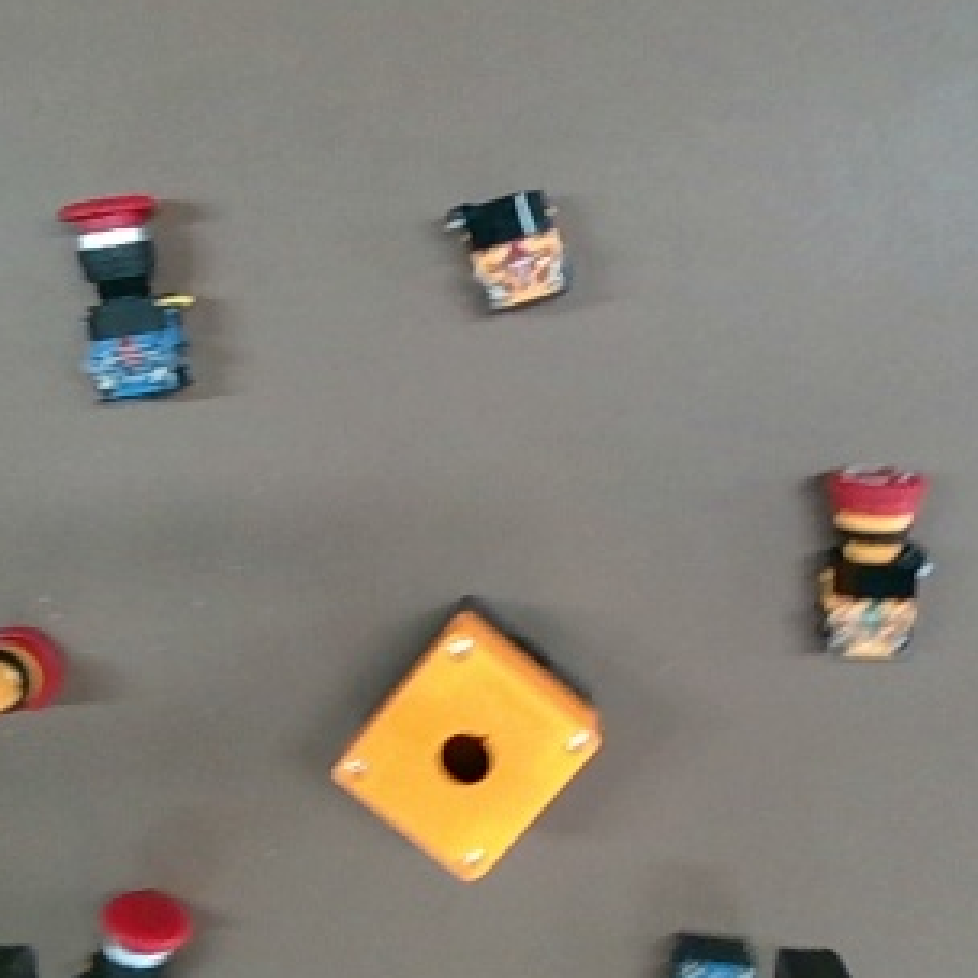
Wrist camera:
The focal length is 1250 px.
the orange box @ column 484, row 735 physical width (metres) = 0.074
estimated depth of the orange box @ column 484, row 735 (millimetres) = 477
